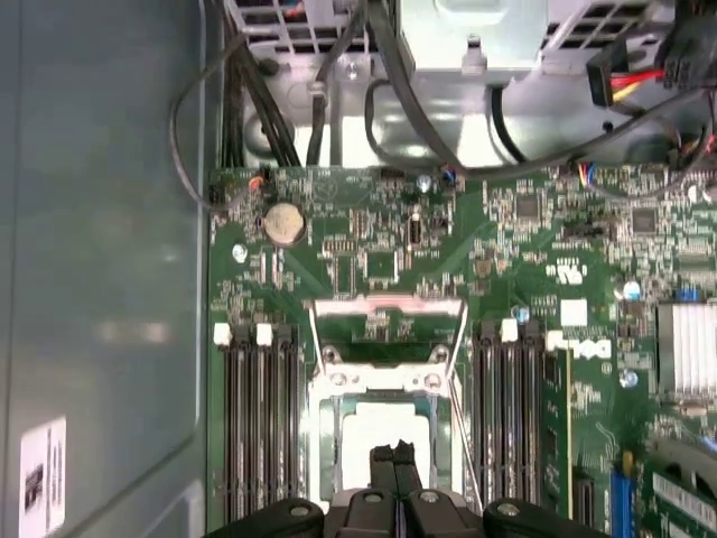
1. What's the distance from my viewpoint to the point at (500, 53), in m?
The depth is 0.145 m.
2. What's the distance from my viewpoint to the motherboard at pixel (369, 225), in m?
The depth is 0.226 m.
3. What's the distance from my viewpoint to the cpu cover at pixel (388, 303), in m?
The depth is 0.221 m.
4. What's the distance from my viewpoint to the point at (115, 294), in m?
The depth is 0.152 m.
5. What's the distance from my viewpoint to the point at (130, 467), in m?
The depth is 0.160 m.
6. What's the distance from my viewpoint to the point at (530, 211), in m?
The depth is 0.223 m.
